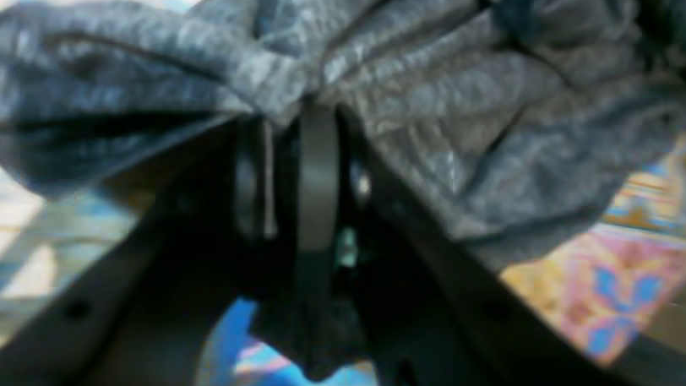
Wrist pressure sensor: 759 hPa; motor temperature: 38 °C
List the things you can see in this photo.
Crumpled grey fabric, dark gripper, colourful patterned surface
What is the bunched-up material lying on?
The grey fabric is on a colourful patterned surface.
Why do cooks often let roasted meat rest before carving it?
Resting helps the meat hold on to more of its juices when it is cut.
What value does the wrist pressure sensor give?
The wrist pressure sensor reads 759 hPa.
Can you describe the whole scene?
A blurry close-up shows dark gripper jaws reaching in from the bottom of the view towards a crumpled grey cloth. Beneath them is a colourful patterned surface with blue, orange, pink and yellow areas.
distance from camera to the spot at pixel (134, 32)? I need it in cm. Number only.
10.4
depth from camera for the spot at pixel (231, 367)
I need it in cm. Number only.
17.5
How much distance separates the camera from the point located at (443, 50)? I need it in cm. Number only.
16.0
what depth is the spot at pixel (479, 224) at
I need it in cm. Number only.
18.3
